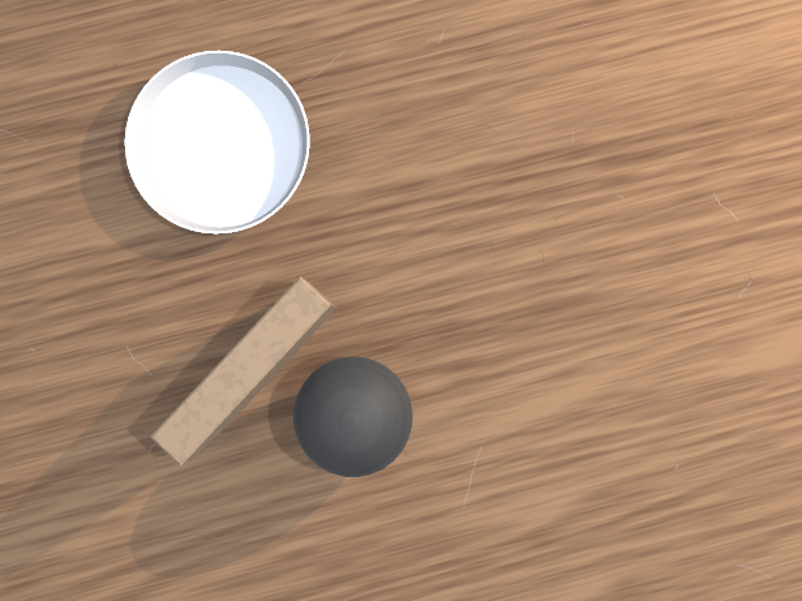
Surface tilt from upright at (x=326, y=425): 67°
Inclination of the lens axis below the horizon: 88°
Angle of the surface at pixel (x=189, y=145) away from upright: 90°
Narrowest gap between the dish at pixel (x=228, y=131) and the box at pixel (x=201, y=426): 1.1 in
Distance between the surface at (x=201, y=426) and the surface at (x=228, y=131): 4.5 in
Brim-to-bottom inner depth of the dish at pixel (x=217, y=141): 0.3 in
